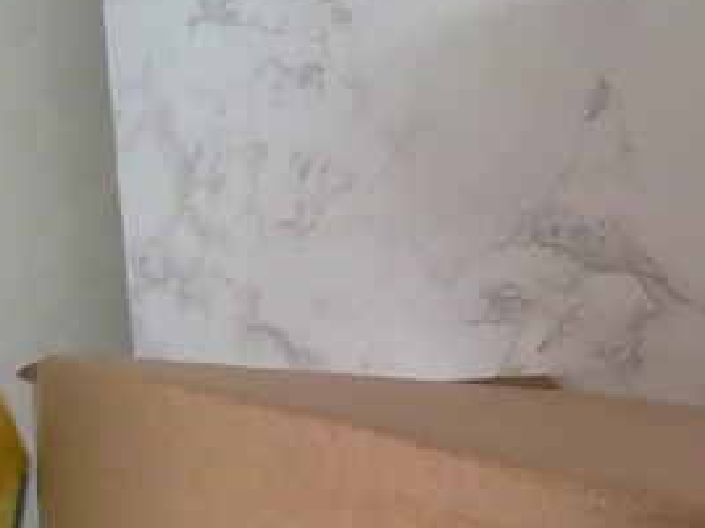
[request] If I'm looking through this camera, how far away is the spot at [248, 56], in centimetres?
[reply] It's about 53.8 cm away.
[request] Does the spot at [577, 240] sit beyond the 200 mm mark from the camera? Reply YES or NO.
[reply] YES
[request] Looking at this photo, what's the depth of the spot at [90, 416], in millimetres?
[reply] It's 209 mm away.
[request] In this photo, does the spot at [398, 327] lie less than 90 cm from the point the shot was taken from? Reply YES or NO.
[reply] YES
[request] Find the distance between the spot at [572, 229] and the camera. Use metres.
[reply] It's 0.330 m away.
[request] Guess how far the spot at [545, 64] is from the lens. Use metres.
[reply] 0.341 m from the camera.
